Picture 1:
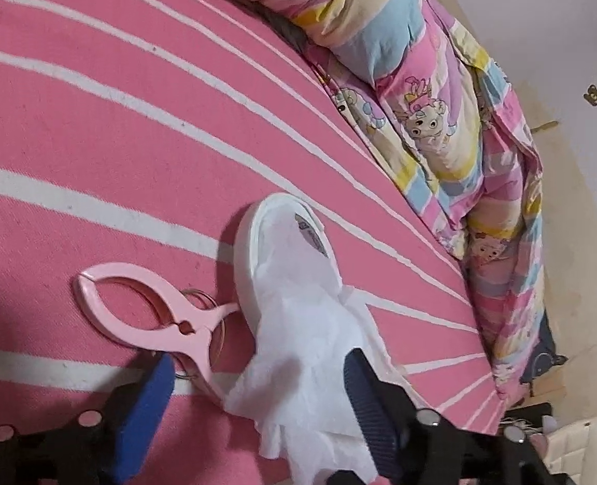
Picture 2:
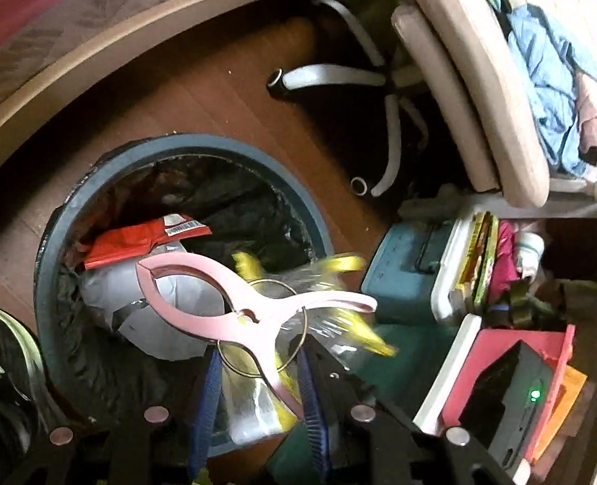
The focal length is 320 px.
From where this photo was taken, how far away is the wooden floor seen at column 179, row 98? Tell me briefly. About 20.2 inches.
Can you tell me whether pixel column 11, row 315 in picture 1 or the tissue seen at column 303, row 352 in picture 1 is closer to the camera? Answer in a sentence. I'd say pixel column 11, row 315 in picture 1.
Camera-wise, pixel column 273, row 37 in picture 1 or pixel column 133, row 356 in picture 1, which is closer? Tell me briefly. pixel column 133, row 356 in picture 1
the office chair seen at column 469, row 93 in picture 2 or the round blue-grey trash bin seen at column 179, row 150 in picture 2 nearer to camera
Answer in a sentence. It's the round blue-grey trash bin.
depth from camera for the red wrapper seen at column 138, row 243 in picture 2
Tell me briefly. Depth: 11.9 inches.
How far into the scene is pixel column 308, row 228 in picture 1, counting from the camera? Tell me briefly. Close to 8.2 inches.
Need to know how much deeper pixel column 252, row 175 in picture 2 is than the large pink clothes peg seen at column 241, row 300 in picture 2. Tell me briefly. Close to 5.9 inches.
